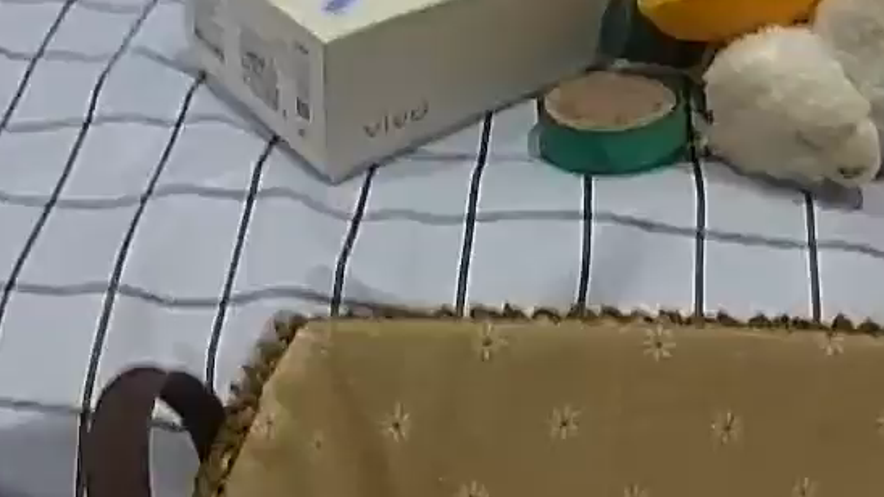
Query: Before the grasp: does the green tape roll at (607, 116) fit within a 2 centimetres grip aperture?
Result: no
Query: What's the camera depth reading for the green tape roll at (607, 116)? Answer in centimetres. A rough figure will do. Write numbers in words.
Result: thirty-seven centimetres
